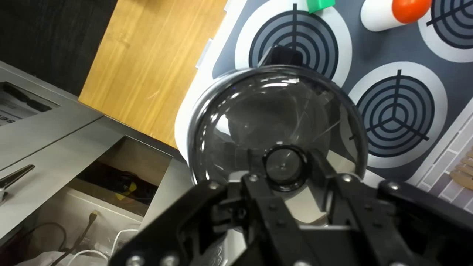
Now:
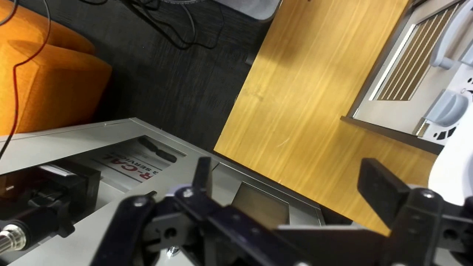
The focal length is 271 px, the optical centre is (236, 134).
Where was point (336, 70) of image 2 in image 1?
[204, 20]
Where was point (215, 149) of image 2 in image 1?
[79, 99]
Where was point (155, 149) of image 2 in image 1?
[25, 99]
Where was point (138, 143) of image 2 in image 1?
[2, 91]
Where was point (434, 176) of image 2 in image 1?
[177, 122]
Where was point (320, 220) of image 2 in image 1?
hidden
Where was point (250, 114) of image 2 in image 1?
[117, 63]
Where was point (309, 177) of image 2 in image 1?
hidden
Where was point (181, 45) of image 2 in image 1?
out of view
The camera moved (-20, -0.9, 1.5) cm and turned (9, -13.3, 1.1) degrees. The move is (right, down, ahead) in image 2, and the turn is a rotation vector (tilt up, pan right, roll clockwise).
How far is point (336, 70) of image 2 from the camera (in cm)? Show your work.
Same point in image 1: (204, 20)
Lens distortion: small
With the camera's turn undone = (204, 20) rotated by (-9, 13.3, -1.1) degrees = (266, 68)
Disparity in x = 266 - 336 = -70 px
Pixels from centre = 266 - 236 = 30 px
Depth = (focal length · move right - pixels from centre · move ahead) / disparity = (271 · (-20) - 30 · 1.5) / (-70) = (-5420 - 45) / (-70) = -5465 / (-70) = 78.1 cm
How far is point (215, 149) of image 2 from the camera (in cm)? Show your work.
Same point in image 1: (79, 99)
Lens distortion: small
With the camera's turn undone = (79, 99) rotated by (-9, 13.3, -1.1) degrees = (155, 145)
Disparity in x = 155 - 215 = -60 px
Pixels from centre = 155 - 236 = -81 px
Depth = (focal length · move right - pixels from centre · move ahead) / disparity = (271 · (-20) - (-81) · 1.5) / (-60) = (-5420 - (-121.5)) / (-60) = -5298.5 / (-60) = 88.3 cm
